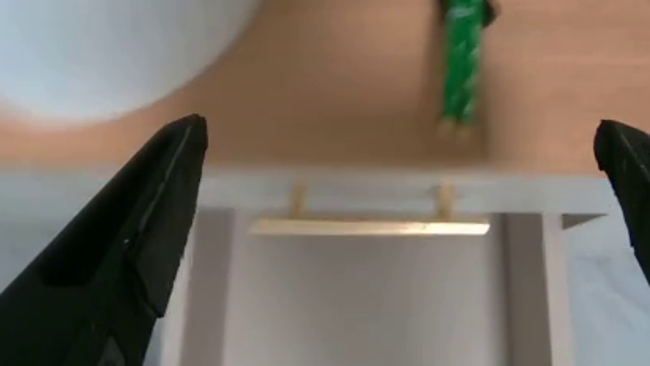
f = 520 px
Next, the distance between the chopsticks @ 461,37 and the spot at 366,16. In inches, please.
It's about 1.7 inches.
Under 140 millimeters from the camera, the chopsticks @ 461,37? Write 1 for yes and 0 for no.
0
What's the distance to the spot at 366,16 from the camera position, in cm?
That's 20.8 centimeters.
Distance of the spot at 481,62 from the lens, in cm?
Maybe 19.9 centimeters.
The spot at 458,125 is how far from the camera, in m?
Maybe 0.192 meters.
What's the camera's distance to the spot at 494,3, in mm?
Maybe 206 millimeters.
